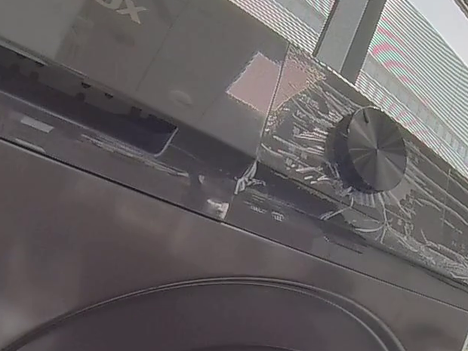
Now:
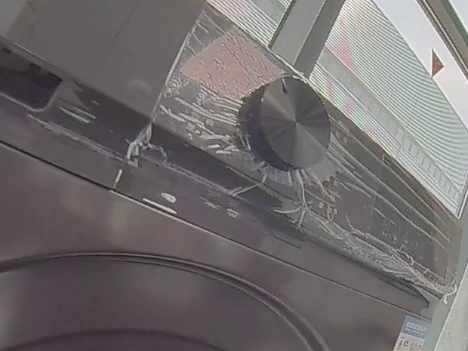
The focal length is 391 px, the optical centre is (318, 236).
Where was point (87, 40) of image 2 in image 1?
[192, 87]
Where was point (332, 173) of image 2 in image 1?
[408, 191]
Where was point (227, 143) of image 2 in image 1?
[319, 174]
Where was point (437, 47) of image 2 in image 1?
out of view
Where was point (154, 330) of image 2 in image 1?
[255, 345]
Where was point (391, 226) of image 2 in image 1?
[459, 235]
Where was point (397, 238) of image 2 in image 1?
[465, 246]
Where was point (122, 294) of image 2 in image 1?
[228, 314]
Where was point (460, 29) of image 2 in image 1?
out of view
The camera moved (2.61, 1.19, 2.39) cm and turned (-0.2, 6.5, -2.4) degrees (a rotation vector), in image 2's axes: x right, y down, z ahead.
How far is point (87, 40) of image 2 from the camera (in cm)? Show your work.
Same point in image 1: (192, 87)
Lens distortion: too large to triangulate
Depth ≈ 15.3 cm
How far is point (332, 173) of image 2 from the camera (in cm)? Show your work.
Same point in image 1: (408, 191)
Lens distortion: small
Corrected for the turn = (408, 191) rotated by (0.2, -6.5, 2.4) degrees = (364, 193)
Shift in x = 364 - 332 = 32 px
Pixels from centre = 364 - 318 = 46 px
Depth = (focal length · move right - pixels from centre · move ahead) / shift = (391 · 2.61 - 46 · 2.39) / 32 = (1020.51 - 109.94) / 32 = 910.57 / 32 = 28.5 cm
